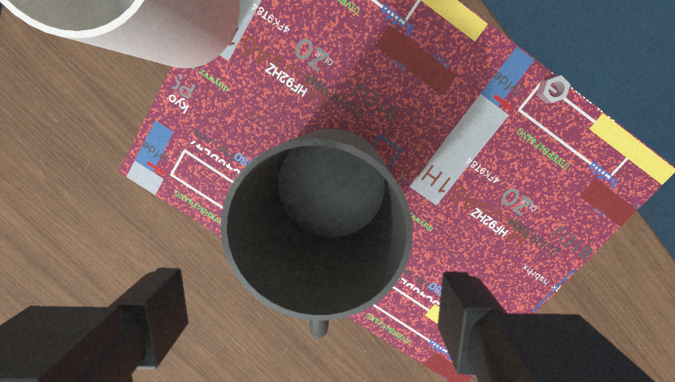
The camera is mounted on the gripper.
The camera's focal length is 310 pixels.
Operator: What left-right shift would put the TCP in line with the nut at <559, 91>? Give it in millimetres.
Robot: right 164 mm
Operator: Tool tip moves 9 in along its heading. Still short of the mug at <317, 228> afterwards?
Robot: no
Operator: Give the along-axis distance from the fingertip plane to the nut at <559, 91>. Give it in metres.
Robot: 0.137 m
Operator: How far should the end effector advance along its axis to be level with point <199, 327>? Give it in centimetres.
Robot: 14.5 cm
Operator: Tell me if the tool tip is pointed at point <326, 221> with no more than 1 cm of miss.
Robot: no
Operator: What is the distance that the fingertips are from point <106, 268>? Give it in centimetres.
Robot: 25.9 cm
